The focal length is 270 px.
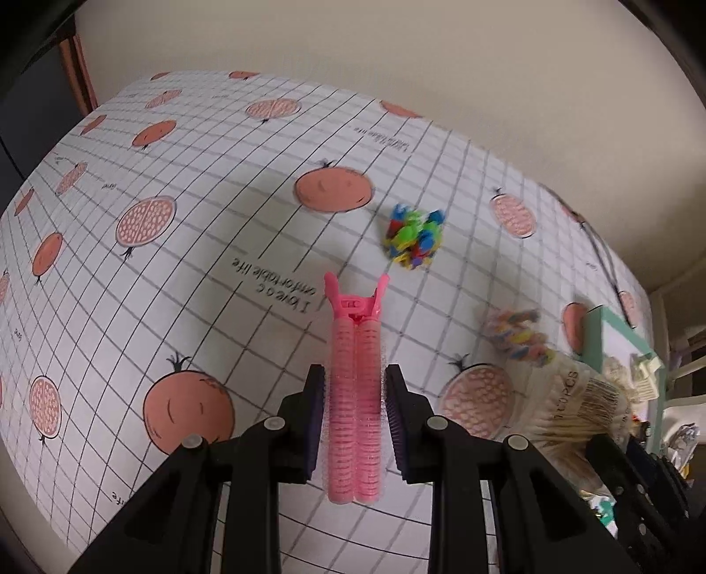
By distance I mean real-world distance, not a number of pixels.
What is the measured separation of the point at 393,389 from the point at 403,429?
0.023 m

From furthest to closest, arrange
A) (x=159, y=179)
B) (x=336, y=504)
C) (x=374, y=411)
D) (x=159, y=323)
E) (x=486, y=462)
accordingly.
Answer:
(x=159, y=179) > (x=159, y=323) > (x=336, y=504) > (x=374, y=411) > (x=486, y=462)

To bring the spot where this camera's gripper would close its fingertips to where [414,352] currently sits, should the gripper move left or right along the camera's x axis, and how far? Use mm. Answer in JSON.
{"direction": "right", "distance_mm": 43}

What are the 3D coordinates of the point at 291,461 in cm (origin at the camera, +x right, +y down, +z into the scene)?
(-1.7, 4.5, 6.6)

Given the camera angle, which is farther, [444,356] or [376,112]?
[376,112]

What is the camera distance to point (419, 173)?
252 mm

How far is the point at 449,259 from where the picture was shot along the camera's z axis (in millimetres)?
214

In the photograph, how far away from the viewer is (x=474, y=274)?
0.213 m

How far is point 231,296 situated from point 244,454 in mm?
134

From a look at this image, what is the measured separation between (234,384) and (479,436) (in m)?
0.172

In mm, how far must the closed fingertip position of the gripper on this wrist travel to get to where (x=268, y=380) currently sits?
61

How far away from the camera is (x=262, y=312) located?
176 millimetres

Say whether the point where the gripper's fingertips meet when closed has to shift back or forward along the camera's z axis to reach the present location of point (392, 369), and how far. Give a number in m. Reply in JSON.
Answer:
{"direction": "back", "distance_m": 0.019}

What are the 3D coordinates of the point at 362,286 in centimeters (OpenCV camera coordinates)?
(0.8, -1.2, 19.3)

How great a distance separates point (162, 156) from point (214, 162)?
8.6cm

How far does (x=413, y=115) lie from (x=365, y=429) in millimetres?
378

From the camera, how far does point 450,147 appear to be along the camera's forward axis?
284mm

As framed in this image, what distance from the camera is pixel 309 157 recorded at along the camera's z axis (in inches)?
9.45

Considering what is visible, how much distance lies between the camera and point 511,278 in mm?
218

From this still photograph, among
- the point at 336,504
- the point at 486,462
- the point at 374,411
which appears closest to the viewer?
the point at 486,462

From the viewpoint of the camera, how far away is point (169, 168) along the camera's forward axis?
217mm

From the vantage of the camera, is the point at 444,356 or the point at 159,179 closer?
the point at 444,356

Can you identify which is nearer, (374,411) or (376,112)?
(374,411)

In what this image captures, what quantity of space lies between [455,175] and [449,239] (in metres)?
0.098

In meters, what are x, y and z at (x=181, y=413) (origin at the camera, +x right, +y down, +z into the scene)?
(-0.112, 0.072, 0.141)

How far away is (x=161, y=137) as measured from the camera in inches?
9.39

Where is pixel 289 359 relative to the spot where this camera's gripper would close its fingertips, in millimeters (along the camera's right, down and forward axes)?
(-39, 1, 37)
